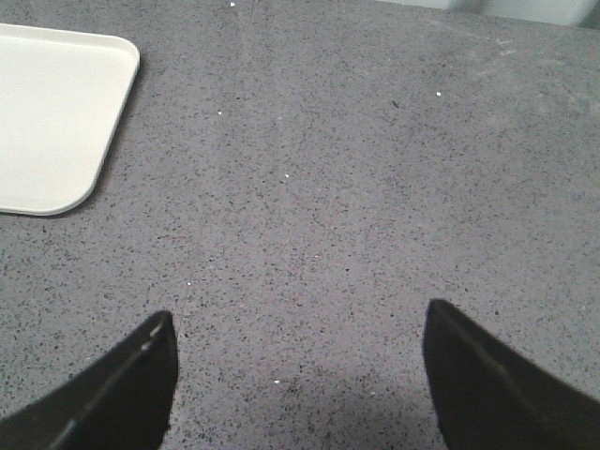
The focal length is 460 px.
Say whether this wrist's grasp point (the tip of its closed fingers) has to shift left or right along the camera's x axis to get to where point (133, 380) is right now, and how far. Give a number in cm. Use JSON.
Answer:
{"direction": "left", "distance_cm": 3.3}

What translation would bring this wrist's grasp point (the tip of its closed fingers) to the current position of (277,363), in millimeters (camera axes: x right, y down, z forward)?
(-17, 71, 203)

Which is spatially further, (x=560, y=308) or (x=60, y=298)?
(x=560, y=308)

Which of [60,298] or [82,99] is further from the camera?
[82,99]

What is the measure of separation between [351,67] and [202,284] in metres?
0.300

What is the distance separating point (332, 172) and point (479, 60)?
0.257m

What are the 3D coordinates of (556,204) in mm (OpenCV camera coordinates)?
(238, -9, 427)

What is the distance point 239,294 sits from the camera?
1.132 ft

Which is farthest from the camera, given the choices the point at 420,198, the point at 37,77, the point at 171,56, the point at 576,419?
the point at 171,56

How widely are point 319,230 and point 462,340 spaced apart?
0.294 meters

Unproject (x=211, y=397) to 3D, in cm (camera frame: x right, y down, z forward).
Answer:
(-5.6, 12.0, 30.3)

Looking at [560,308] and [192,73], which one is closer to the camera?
[560,308]

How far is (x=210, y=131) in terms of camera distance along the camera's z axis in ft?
1.426

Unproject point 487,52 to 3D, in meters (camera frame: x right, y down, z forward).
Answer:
(0.226, -0.191, 0.551)

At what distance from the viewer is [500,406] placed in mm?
77

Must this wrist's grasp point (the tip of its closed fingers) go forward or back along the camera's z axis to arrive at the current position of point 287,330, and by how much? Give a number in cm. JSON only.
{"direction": "forward", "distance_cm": 21.7}

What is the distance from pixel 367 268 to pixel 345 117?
171 mm

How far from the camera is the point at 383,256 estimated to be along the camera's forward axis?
37.7cm

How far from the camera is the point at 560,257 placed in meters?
0.394

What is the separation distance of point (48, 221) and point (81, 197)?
0.103 feet

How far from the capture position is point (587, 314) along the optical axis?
1.199 ft

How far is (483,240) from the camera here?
1.298ft

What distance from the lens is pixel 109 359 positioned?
0.292ft

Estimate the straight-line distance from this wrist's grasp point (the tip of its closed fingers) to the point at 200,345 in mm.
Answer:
224

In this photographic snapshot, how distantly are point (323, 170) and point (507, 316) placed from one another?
193mm

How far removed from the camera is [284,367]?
0.318 metres

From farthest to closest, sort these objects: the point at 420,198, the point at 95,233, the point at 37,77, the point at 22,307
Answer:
the point at 37,77 > the point at 420,198 > the point at 95,233 > the point at 22,307
